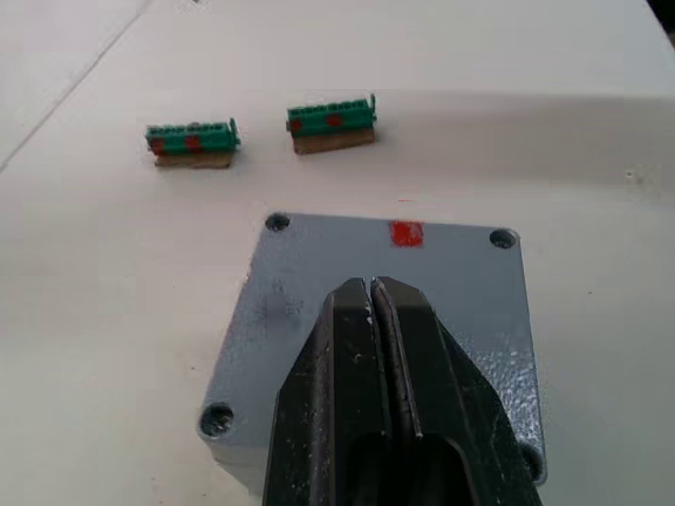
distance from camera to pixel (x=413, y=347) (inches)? 2.7 inches
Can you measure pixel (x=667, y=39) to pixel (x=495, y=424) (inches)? 14.9 inches
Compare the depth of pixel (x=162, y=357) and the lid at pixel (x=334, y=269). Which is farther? pixel (x=162, y=357)
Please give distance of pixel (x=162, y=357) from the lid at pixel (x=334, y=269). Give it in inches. 3.7 inches
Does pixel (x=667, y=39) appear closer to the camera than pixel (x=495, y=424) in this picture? no
